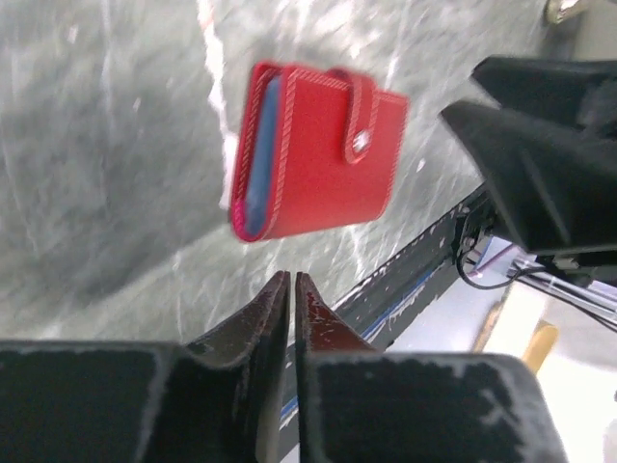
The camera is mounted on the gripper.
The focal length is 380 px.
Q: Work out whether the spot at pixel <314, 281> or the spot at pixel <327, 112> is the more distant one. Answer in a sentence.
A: The farther one is the spot at pixel <314, 281>.
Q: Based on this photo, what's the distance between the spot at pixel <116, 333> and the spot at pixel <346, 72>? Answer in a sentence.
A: I'd say 146 mm.
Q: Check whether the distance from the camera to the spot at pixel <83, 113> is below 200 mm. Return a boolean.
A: True
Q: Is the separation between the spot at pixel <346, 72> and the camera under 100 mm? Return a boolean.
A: False
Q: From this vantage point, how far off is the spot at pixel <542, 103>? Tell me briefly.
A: Depth: 178 mm.
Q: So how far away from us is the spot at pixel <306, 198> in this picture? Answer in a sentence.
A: It's 168 mm away.
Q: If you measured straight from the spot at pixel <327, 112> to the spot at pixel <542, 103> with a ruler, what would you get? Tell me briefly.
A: Best guess: 106 mm.
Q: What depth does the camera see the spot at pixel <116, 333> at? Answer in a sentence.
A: It's about 149 mm away.
